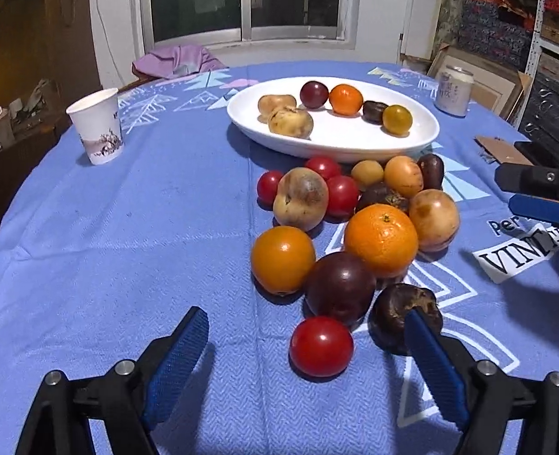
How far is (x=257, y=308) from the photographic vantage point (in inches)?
6.21

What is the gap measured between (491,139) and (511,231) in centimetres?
23.5

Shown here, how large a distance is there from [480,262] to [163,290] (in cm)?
22.9

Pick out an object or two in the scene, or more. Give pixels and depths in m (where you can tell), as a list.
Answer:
- red tomato (321, 345): 0.116 m
- blue tablecloth (128, 233): 0.207 m
- dark brown fruit (401, 317)
- plate (333, 144)

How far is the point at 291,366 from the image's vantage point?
131 mm

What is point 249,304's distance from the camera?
160 millimetres

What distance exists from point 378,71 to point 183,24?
1210mm

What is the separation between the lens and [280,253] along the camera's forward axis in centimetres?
14.9

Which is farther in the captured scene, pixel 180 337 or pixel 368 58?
pixel 368 58

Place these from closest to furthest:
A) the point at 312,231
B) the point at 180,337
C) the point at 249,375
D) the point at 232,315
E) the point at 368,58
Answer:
the point at 180,337 < the point at 249,375 < the point at 232,315 < the point at 312,231 < the point at 368,58

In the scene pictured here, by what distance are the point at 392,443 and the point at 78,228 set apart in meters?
0.29

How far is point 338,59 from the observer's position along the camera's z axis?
1334 millimetres

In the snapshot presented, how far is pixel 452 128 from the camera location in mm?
361

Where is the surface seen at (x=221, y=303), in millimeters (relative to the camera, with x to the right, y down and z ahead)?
(-35, 45, 161)

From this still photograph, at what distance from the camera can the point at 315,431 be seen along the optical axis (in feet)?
0.34

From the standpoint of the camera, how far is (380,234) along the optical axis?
0.495ft

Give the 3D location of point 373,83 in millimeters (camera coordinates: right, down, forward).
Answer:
(192, -310, 517)

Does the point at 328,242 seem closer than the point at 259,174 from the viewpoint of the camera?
Yes
